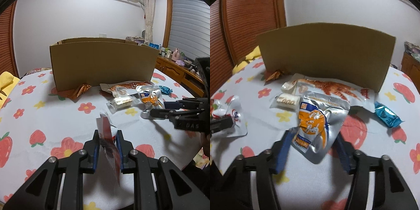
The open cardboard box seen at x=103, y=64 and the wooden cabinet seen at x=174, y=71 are 1.348 m apart.
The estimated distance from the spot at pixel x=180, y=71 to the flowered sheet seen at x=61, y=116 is 1.441 m.
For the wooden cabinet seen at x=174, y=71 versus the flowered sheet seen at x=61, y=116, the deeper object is the wooden cabinet.
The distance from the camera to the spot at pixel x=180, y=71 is 0.997 m.
